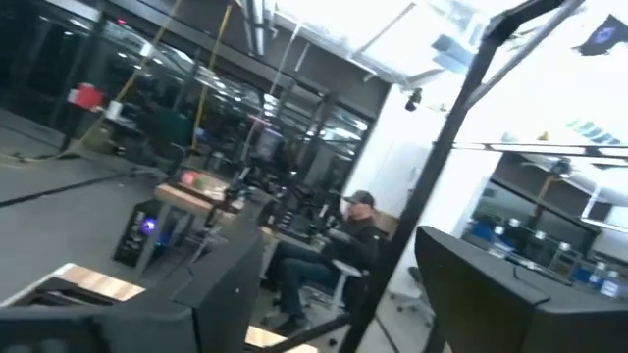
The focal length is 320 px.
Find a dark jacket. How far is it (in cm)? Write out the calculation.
Location: (356, 253)
Opposite edges: (347, 263), (358, 220)
Apparent size = √((358 − 347)² + (263 − 220)²) = 44 px
True size ≈ 34.7 cm
Distance from the camera = focal length × true size / apparent size = 320 × 34.7 / 44 = 252.4 cm
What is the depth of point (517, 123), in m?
3.573
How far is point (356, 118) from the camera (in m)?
5.134
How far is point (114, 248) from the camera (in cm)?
266.7
